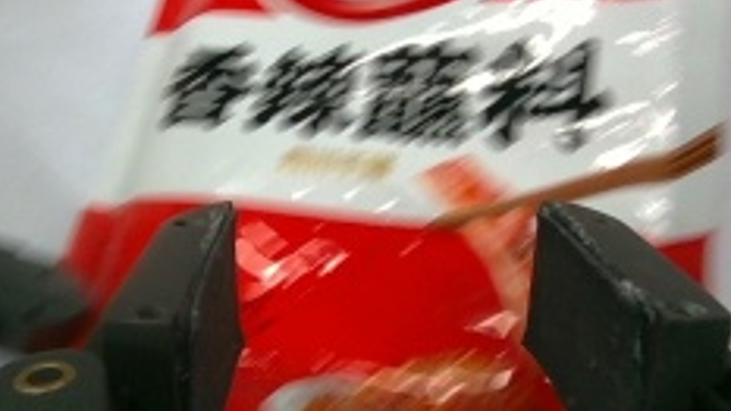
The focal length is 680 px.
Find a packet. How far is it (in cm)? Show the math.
Location: (434, 61)
Edges: (102, 191), (712, 225)
Size in pixels = sqrt((712 - 102)**2 + (225 - 191)**2) = 611 px
Real size ~ 15.5 cm
Depth = focal length * real size / size in pixels = 680 * 15.5 / 611 = 17.3 cm
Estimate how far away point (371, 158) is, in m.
0.168
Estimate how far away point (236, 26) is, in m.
0.196
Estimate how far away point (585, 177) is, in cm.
15.6
